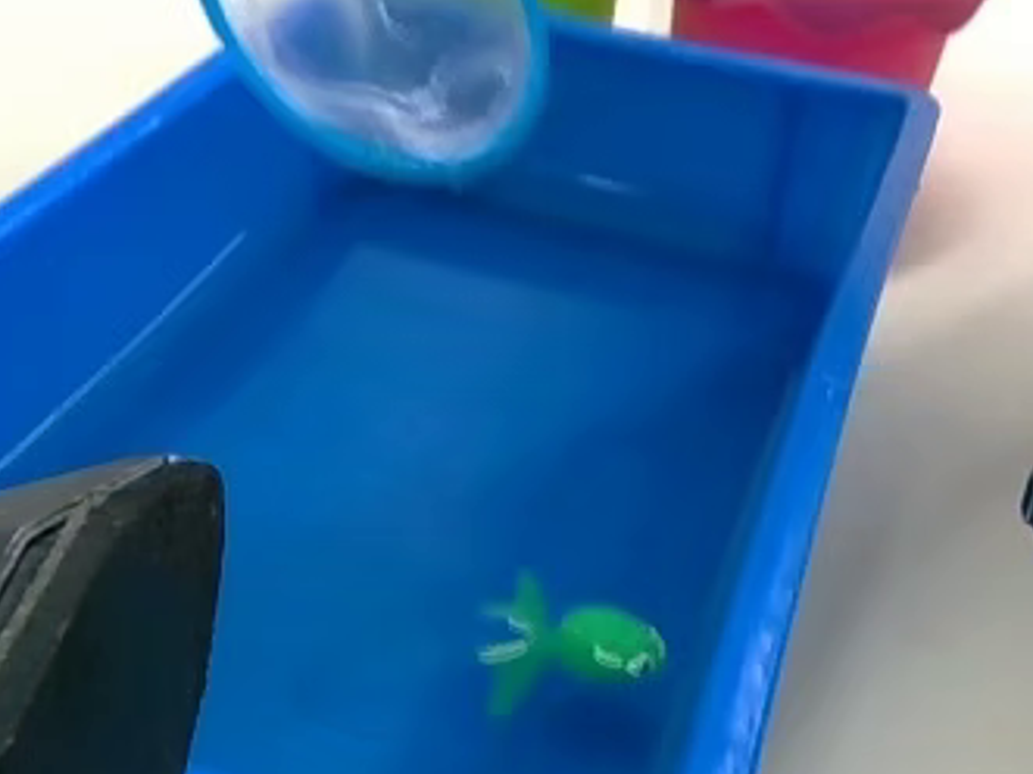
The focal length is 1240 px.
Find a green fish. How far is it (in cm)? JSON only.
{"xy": [600, 644], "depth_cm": 25.3}
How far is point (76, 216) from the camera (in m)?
0.29
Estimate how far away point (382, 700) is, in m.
0.25
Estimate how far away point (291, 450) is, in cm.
31.3
